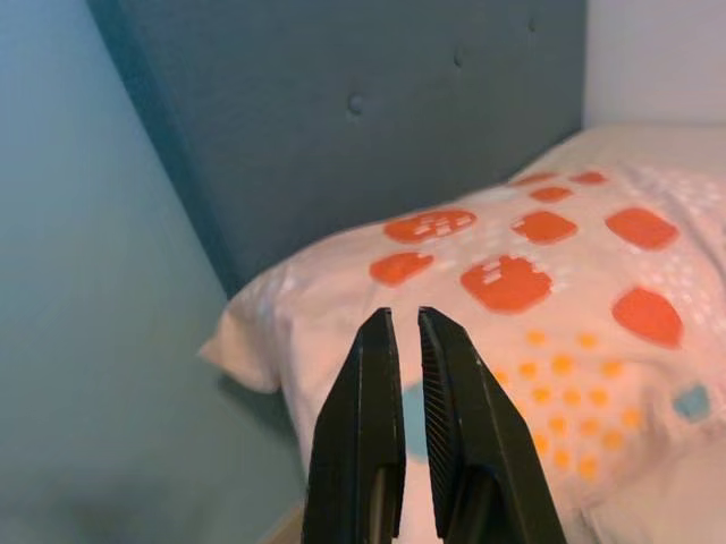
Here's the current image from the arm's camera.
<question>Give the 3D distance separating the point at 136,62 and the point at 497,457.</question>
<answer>It's about 45.6 centimetres.</answer>
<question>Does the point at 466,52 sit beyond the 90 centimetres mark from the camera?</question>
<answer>No.</answer>
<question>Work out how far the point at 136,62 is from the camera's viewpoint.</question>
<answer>40.8 centimetres, roughly.</answer>
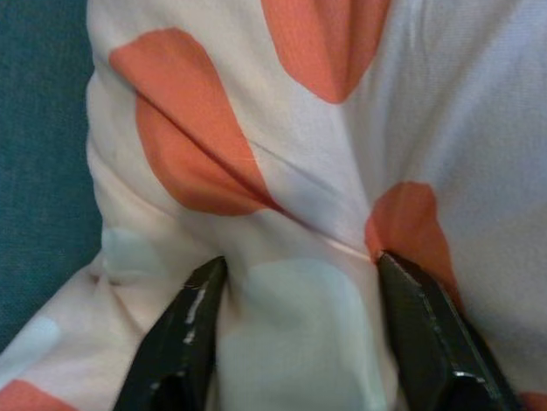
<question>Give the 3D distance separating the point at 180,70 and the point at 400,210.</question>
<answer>It's about 7.0 centimetres.</answer>
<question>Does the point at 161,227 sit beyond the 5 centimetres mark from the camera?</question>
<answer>Yes.</answer>
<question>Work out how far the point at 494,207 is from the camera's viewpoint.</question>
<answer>7.7 centimetres, roughly.</answer>
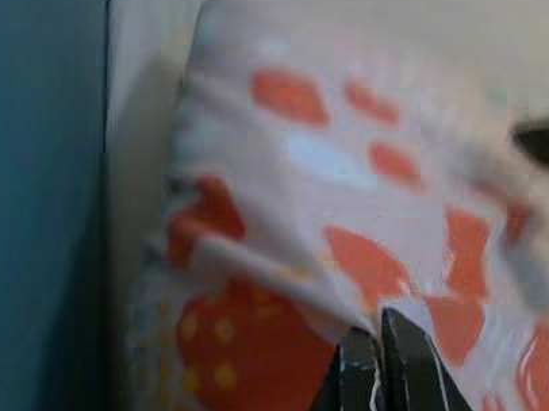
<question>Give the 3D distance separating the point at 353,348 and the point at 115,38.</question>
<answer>It's about 64.6 centimetres.</answer>
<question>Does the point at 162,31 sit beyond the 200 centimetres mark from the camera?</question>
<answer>No.</answer>
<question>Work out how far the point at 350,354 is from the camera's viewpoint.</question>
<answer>8.6 centimetres, roughly.</answer>
